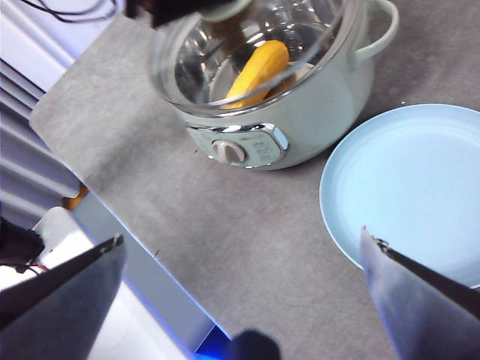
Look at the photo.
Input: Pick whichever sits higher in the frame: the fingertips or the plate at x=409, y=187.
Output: In the frame, the plate at x=409, y=187 appears higher than the fingertips.
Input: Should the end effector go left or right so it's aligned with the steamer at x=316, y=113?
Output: Looks like right.
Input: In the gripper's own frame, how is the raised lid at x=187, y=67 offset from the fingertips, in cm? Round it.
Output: It's 7 centimetres to the left, 5 centimetres up and 34 centimetres forward in the gripper's frame.
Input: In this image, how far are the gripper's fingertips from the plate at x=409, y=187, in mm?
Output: 286 millimetres away.
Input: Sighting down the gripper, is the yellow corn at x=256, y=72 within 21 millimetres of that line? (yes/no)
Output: no
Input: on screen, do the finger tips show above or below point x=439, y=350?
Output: In the image, the finger tips are above point x=439, y=350.
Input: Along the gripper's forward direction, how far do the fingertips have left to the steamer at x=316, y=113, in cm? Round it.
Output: Roughly 23 centimetres ahead of the tips.
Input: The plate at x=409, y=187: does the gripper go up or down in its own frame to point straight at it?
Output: In the gripper's own frame, the vertical direction toward the plate at x=409, y=187 is down.
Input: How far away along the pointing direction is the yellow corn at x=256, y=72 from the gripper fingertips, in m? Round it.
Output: About 0.31 metres.
